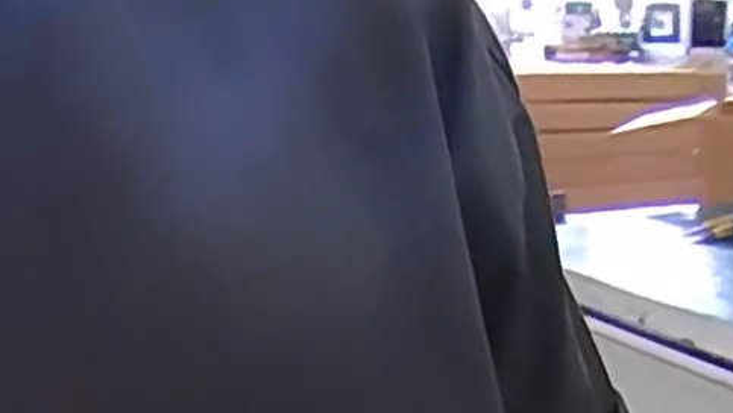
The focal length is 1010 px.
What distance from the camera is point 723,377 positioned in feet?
2.73

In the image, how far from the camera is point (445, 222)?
195 millimetres

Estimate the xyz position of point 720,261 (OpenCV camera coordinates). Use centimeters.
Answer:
(37.5, 5.9, 106.6)

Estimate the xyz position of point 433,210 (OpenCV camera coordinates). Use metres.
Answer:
(0.013, 0.001, 0.194)

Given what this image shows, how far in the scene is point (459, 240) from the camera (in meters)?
0.20

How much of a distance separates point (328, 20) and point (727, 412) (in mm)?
737

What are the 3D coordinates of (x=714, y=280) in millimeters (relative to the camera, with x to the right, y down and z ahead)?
(369, 78, 1070)

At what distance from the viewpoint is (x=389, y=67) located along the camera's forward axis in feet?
0.65

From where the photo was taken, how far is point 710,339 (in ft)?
2.74

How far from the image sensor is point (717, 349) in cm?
83.3

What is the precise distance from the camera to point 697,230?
111.3cm

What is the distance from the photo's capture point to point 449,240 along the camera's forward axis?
0.19m

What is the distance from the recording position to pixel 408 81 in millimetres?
200
